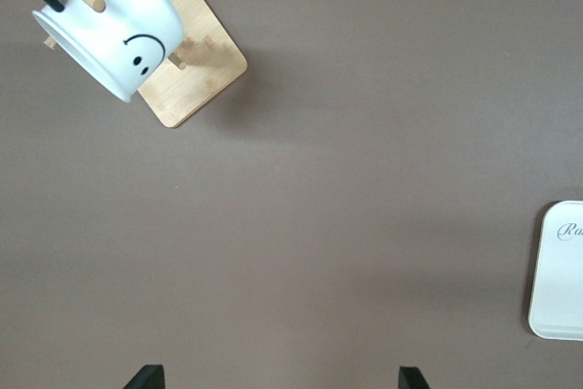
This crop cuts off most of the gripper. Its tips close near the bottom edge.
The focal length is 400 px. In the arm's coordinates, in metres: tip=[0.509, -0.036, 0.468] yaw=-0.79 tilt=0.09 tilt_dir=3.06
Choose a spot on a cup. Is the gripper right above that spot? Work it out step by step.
Cup: at (121, 43)
Spot straight below the gripper: (320, 233)
Error right in the picture ≈ -0.152 m
Error up in the picture ≈ 0.200 m
Picture right, in the arm's axes = (cos(yaw), sin(yaw)) = (cos(-0.79), sin(-0.79)) = (0.704, -0.710)
Picture up, in the arm's axes = (-sin(yaw), cos(yaw)) = (0.710, 0.704)
Move = error right · picture right + error up · picture up = -0.152 · (0.704, -0.710) + 0.200 · (0.710, 0.704) = (0.035, 0.249) m
New position = tip + move = (0.509, -0.036) + (0.035, 0.249) = (0.544, 0.213) m
Length of the move = √(0.035² + 0.249²) = 0.251 m
Lined up (within 0.02 m)? 0.251 ≥ 0.02, so no
